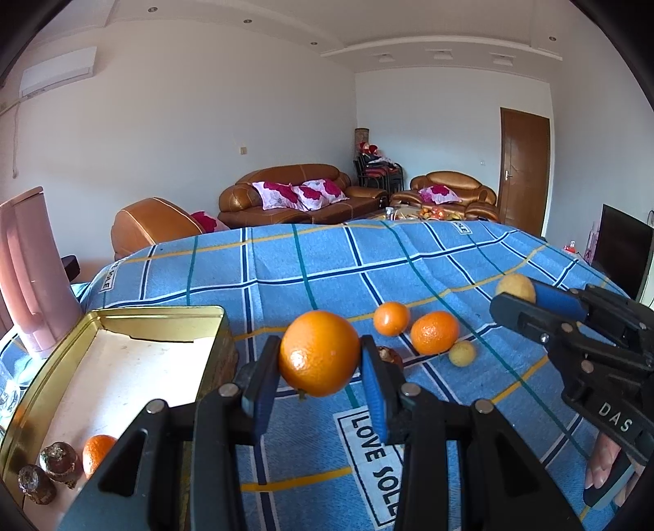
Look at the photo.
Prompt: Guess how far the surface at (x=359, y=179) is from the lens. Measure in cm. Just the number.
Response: 394.7

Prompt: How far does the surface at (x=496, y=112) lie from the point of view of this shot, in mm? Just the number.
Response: 2491

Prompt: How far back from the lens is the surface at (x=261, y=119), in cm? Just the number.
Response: 252.2

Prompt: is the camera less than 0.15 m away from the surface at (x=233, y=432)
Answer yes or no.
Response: yes

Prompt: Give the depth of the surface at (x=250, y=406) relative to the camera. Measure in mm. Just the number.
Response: 72

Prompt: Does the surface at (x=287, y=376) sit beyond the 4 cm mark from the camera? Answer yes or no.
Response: yes

